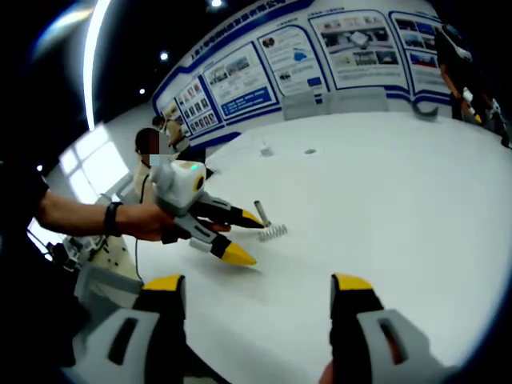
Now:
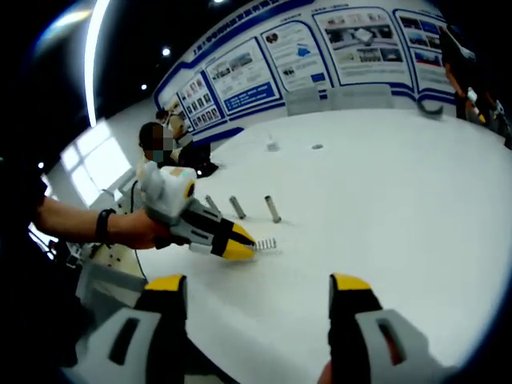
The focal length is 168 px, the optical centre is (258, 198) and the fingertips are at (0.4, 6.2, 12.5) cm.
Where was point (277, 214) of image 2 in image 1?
[266, 218]
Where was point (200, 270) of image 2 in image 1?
[198, 271]
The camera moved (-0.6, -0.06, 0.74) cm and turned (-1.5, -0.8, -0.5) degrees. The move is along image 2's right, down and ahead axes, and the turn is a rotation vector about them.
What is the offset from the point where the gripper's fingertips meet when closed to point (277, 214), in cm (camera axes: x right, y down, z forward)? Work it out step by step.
Match in image 1: (266, 218)
Lens distortion: small
Without the rotation = (266, 218) rotated by (1.5, 0.8, 0.5) degrees = (268, 214)
Disparity in x = 268 - 277 = -9 px, too small to triangulate
Depth by eye ≈ 30.8 cm
Right of the camera = (x - centre x) * depth / focal length = (277 - 258) * 30.8 / 168 = 3.5 cm
Down from the camera = (y - centre y) * depth / focal length = (214 - 198) * 30.8 / 168 = 2.9 cm
From the fingertips = (right, down, depth) - fingertips = (3.5, 2.9, 30.8) - (0.4, 6.2, 12.5) = (3.1, -3.3, 18.3) cm
Between the fingers? no
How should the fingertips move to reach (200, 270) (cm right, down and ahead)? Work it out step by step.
Match in image 1: (198, 271)
Lens distortion: too large to triangulate
Depth by eye ≈ 28.3 cm
Right of the camera ≈ -11.0 cm
Down from the camera ≈ 13.5 cm
From the fingertips = (right, down, depth) - fingertips = (-11.0, 13.5, 28.3) - (0.4, 6.2, 12.5) = (-11.4, 7.3, 15.8) cm
Between the fingers? no
